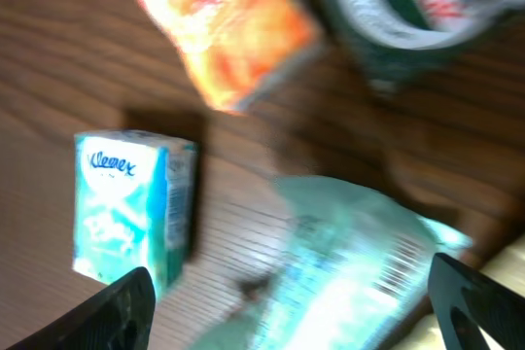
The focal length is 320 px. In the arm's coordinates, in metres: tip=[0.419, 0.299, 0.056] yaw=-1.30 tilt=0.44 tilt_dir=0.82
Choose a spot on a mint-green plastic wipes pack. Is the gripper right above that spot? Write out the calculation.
Mint-green plastic wipes pack: at (347, 285)
Where the gripper would land: (296, 266)
Offset right in the image ≈ 0.018 m
Offset up in the image ≈ -0.008 m
Image right, in the arm's axes = (cos(yaw), sin(yaw)) = (cos(-1.30), sin(-1.30)) = (0.267, -0.964)
Image up, in the arm's axes = (-sin(yaw), cos(yaw)) = (0.964, 0.267)
Move = offset right × image right + offset up × image up = 0.018 × (0.267, -0.964) + (-0.008) × (0.964, 0.267) = (-0.003, -0.019) m
Goal = tip + move = (0.419, 0.299) + (-0.003, -0.019) = (0.416, 0.280) m
Distance to move = √((-0.003)² + (-0.019)²) = 0.019 m
Lined up (within 0.02 m)? 0.019 < 0.02, so yes
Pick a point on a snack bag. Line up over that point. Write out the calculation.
Snack bag: at (241, 39)
Where the gripper would land: (296, 266)
Offset right in the image ≈ -0.021 m
Offset up in the image ≈ 0.084 m
Image right, in the arm's axes = (cos(yaw), sin(yaw)) = (cos(-1.30), sin(-1.30)) = (0.267, -0.964)
Image up, in the arm's axes = (-sin(yaw), cos(yaw)) = (0.964, 0.267)
Move = offset right × image right + offset up × image up = -0.021 × (0.267, -0.964) + 0.084 × (0.964, 0.267) = (0.075, 0.043) m
Goal = tip + move = (0.419, 0.299) + (0.075, 0.043) = (0.494, 0.342) m
Distance to move = √(0.075² + 0.043²) = 0.086 m
Lined up before the move (within 0.02 m)? 0.086 ≥ 0.02, so no
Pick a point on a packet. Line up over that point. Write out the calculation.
Packet: at (135, 164)
Where the gripper would land: (296, 266)
Offset right in the image ≈ -0.074 m
Offset up in the image ≈ 0.036 m
Image right, in the arm's axes = (cos(yaw), sin(yaw)) = (cos(-1.30), sin(-1.30)) = (0.267, -0.964)
Image up, in the arm's axes = (-sin(yaw), cos(yaw)) = (0.964, 0.267)
Move = offset right × image right + offset up × image up = -0.074 × (0.267, -0.964) + 0.036 × (0.964, 0.267) = (0.015, 0.081) m
Goal = tip + move = (0.419, 0.299) + (0.015, 0.081) = (0.434, 0.380) m
Distance to move = √(0.015² + 0.081²) = 0.082 m
Lined up before the move (within 0.02 m)? 0.082 ≥ 0.02, so no
